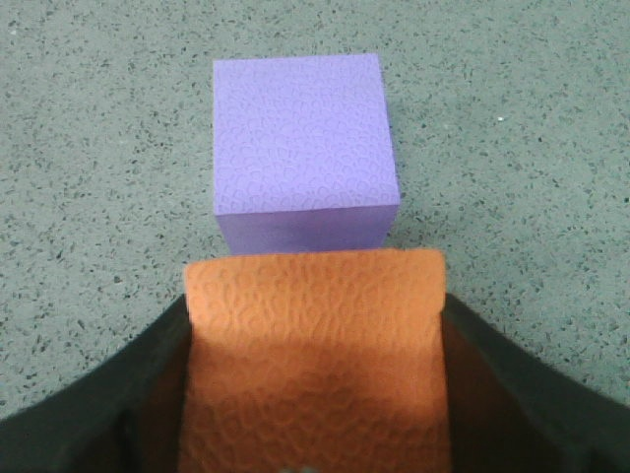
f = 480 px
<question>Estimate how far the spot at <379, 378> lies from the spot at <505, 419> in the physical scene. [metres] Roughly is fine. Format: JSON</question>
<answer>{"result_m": 0.03}</answer>
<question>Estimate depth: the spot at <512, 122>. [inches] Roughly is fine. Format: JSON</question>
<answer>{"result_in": 9}</answer>
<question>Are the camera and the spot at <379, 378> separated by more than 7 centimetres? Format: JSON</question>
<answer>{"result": true}</answer>
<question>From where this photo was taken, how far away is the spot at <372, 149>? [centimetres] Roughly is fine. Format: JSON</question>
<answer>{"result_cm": 16}</answer>
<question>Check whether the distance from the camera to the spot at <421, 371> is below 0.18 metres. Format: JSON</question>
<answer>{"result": true}</answer>
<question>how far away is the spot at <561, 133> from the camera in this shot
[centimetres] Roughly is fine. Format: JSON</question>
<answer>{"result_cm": 24}</answer>
